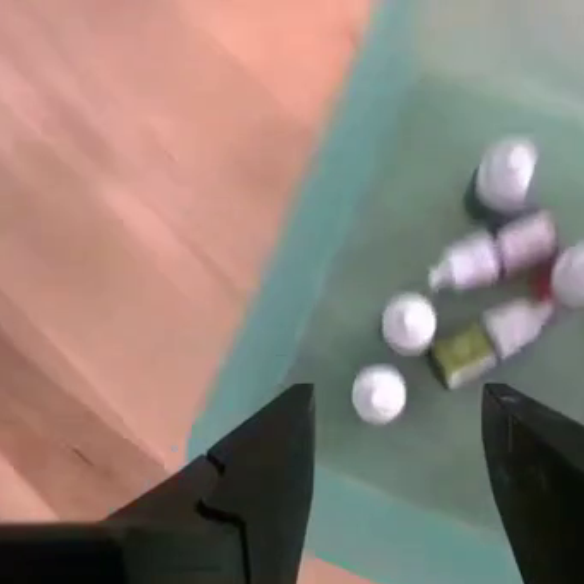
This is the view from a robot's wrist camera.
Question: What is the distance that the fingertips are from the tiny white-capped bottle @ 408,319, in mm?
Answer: The tiny white-capped bottle @ 408,319 is 89 mm away.

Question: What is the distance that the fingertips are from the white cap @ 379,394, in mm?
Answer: The white cap @ 379,394 is 90 mm away.

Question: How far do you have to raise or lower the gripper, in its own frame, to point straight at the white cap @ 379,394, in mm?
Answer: It's 42 mm down in the gripper's frame.

